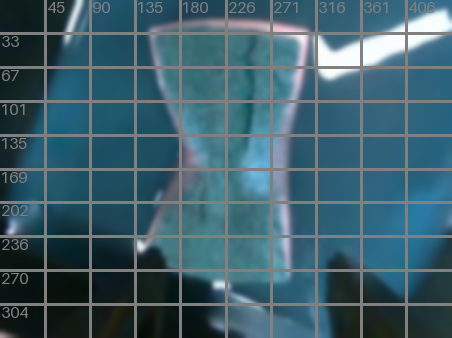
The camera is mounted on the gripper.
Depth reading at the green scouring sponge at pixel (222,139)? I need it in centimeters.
13.2
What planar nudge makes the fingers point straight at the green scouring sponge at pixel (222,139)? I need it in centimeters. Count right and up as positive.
-0.8, 1.1
